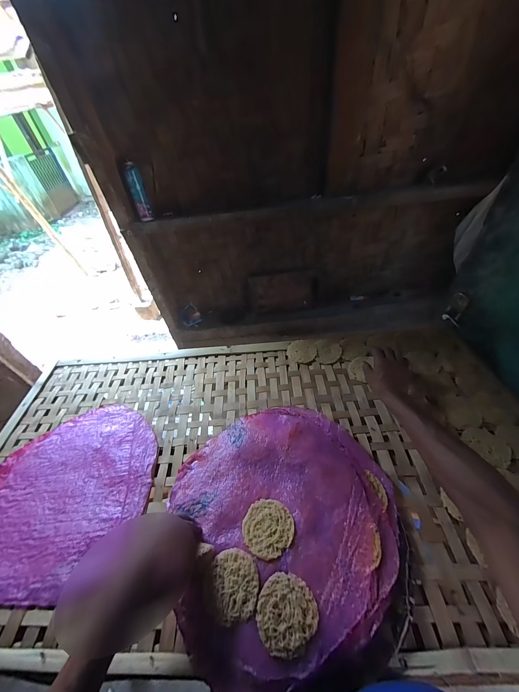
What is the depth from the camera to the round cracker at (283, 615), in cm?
34.1
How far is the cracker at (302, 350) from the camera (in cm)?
73.7
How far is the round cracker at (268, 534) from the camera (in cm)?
41.3
